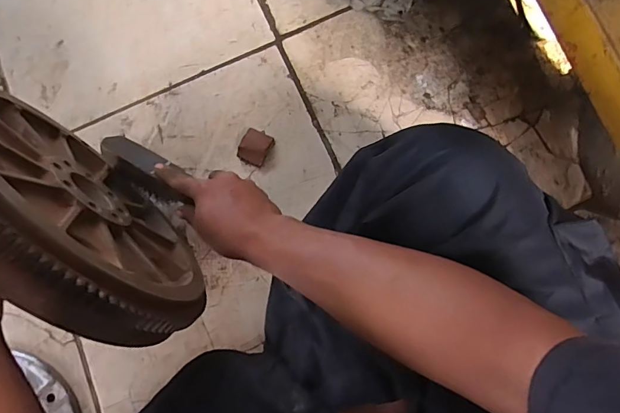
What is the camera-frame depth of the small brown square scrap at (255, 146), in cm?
59.8
